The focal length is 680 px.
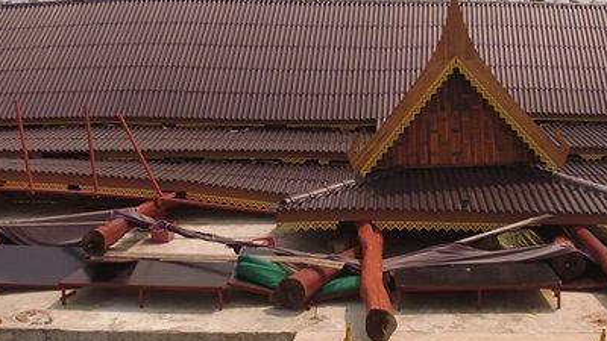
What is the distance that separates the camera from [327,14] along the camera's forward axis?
25.4m

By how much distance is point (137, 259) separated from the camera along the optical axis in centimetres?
1295

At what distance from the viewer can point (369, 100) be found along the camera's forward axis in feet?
71.3

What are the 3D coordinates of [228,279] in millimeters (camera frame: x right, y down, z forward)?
(-1250, 1891, 12338)

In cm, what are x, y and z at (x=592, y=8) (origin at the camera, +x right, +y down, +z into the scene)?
(1110, -626, 2483)

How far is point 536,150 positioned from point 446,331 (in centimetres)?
551

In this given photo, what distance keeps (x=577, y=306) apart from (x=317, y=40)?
50.5 ft

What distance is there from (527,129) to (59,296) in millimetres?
9696

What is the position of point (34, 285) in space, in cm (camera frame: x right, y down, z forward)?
(-471, 204, 1319)

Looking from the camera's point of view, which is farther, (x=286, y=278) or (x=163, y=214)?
(x=163, y=214)

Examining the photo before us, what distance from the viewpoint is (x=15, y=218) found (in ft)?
60.5

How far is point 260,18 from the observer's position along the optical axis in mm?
25573

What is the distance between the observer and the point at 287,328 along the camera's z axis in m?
11.2

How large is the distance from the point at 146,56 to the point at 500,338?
1767cm

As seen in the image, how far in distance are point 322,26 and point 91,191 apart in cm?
1091

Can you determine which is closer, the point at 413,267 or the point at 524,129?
the point at 413,267

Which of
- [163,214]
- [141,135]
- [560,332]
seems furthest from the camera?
[141,135]

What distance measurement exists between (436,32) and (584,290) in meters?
13.9

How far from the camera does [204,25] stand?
1006 inches

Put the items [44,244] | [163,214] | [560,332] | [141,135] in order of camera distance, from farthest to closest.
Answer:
[141,135] > [163,214] > [44,244] > [560,332]

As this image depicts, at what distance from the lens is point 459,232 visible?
1416 cm

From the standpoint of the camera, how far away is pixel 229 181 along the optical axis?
17223 millimetres
